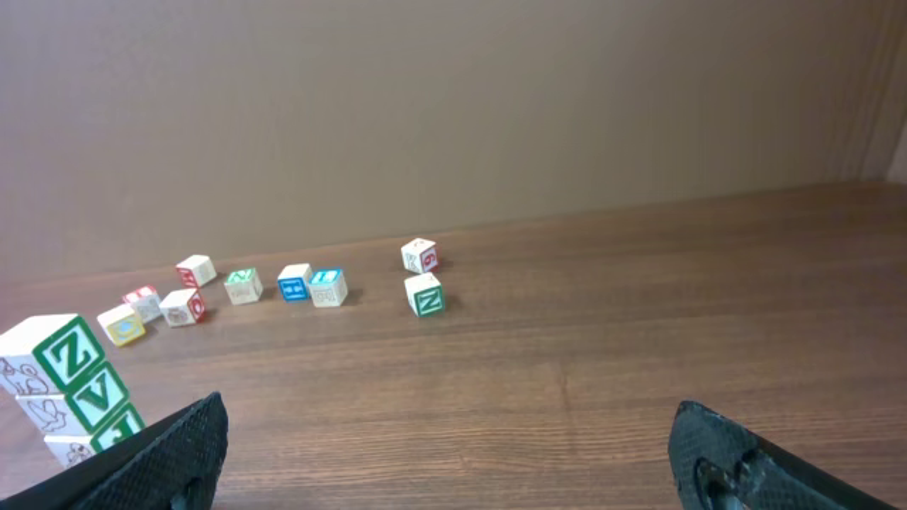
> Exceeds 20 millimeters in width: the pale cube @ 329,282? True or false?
true
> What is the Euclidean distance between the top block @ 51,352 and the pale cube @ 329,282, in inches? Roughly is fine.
roughly 11 inches
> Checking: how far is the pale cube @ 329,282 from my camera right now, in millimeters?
roughly 486 millimeters
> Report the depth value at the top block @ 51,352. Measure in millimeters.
roughly 223 millimeters
